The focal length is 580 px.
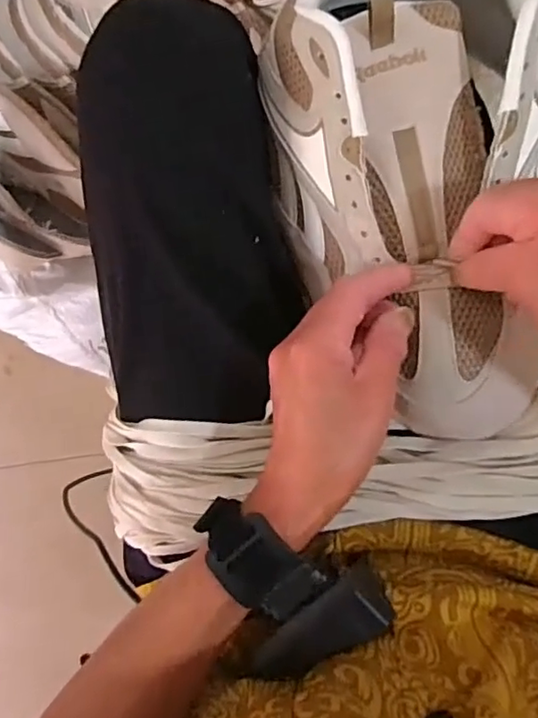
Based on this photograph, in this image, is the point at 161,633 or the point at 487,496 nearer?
the point at 161,633

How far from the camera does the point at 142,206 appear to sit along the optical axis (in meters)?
0.283

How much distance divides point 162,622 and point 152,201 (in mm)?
203

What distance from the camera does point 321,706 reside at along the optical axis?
25.4 centimetres

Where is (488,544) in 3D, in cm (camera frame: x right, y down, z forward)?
(11.4, 9.7, 32.9)

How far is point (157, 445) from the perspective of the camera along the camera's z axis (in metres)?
0.333

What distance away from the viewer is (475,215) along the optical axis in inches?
10.75

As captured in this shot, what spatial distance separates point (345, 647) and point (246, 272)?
0.194 m

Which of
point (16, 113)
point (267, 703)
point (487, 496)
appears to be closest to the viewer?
point (267, 703)

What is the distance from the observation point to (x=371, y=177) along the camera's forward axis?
0.972 feet

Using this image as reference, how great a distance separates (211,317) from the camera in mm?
304

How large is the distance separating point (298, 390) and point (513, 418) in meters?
0.128

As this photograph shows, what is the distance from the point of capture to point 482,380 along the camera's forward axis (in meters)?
0.312

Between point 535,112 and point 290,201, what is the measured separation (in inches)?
5.01

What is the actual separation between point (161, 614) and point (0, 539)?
560 mm

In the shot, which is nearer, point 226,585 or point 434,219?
point 226,585

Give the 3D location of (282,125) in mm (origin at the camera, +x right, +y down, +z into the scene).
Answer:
(6, -125, 307)

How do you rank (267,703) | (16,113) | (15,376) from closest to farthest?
(267,703), (16,113), (15,376)

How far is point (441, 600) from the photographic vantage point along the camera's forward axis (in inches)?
11.85

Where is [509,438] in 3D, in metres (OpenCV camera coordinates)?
(0.128, 0.042, 0.333)

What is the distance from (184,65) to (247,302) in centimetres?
12.5

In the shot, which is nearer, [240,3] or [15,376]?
[240,3]

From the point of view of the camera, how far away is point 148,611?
28.5 centimetres
